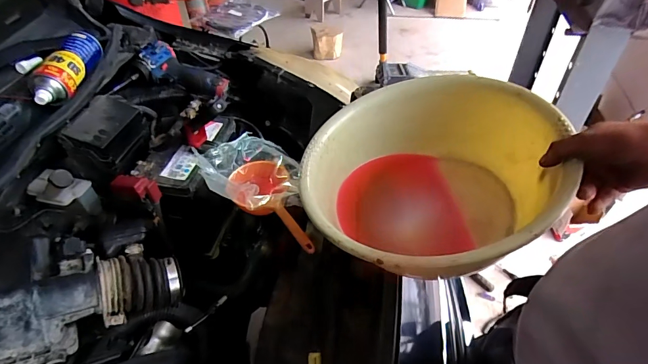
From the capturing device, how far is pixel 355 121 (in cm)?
65.2

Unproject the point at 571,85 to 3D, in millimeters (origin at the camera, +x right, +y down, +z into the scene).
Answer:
(864, -338, 1336)

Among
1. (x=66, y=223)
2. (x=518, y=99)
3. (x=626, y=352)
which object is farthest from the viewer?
(x=66, y=223)

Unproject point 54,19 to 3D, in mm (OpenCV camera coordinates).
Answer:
(-647, -390, 918)

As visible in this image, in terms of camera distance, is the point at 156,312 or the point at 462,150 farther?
the point at 462,150

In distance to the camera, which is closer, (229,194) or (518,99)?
(518,99)

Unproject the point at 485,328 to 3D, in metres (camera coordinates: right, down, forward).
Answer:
(0.570, 0.517, 1.353)

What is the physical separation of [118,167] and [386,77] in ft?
5.893

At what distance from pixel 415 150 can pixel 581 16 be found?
0.988 m

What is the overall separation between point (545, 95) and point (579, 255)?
1841 mm

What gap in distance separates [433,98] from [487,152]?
12.6 centimetres

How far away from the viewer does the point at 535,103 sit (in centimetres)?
54.2

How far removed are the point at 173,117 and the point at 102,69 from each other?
181 millimetres

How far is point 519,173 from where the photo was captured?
0.590m

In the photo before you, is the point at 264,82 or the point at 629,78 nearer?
the point at 264,82

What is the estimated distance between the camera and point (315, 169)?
58.5 cm

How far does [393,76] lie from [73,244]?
2.011m

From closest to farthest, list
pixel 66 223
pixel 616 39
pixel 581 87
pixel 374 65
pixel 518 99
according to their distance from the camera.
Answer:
pixel 518 99, pixel 66 223, pixel 616 39, pixel 581 87, pixel 374 65

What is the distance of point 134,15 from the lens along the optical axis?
97.1 cm

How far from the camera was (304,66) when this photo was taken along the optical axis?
3.028 ft

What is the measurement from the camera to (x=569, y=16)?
49.43 inches

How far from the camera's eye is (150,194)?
2.221 ft

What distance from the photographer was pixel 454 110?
634 millimetres
